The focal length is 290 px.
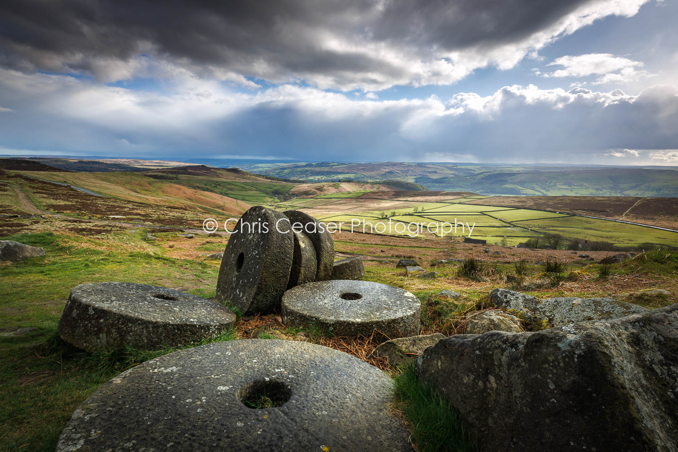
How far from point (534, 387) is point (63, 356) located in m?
6.59

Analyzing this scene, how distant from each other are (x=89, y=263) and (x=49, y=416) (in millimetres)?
12063

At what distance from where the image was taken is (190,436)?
2535 mm

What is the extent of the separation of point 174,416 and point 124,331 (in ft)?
8.93

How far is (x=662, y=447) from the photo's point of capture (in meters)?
1.56

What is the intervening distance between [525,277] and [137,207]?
5935 cm

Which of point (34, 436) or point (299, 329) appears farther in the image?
point (299, 329)

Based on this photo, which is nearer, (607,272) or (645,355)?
(645,355)

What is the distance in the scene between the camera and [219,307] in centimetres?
649

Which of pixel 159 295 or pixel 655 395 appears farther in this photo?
pixel 159 295

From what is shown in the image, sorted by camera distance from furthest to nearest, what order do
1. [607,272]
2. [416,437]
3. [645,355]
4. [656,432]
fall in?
[607,272] → [416,437] → [645,355] → [656,432]

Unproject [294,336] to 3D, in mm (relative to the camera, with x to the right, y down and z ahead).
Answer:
(-888, 2192, 5660)

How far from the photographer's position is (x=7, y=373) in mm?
4152

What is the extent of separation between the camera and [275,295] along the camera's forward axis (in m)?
7.17

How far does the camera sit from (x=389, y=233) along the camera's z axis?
56.0 metres

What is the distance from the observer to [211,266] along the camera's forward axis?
15898 millimetres

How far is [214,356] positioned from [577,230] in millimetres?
76040

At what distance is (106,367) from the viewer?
4.40 m

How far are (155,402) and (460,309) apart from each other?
5.79 meters

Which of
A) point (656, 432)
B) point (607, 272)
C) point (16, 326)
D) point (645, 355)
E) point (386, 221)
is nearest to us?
point (656, 432)

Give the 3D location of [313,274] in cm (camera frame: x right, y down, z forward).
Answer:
(-73, 137, 810)

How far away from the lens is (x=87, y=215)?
32906 mm

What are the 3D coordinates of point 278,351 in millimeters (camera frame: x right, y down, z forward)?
(-886, 1845, 4191)
